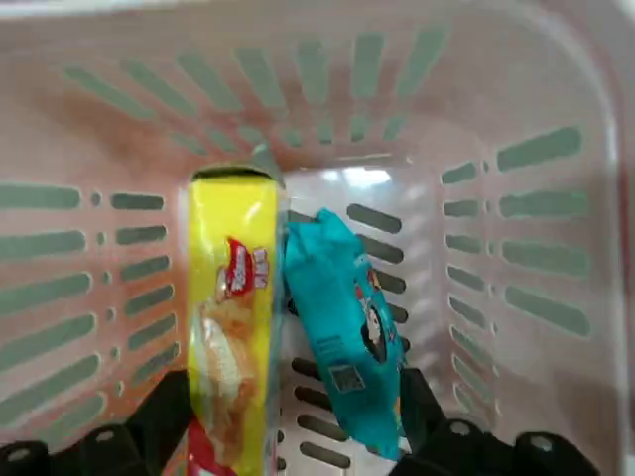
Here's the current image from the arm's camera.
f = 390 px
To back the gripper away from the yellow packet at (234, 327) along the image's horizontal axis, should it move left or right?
right
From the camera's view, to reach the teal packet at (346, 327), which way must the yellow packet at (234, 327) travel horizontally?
right
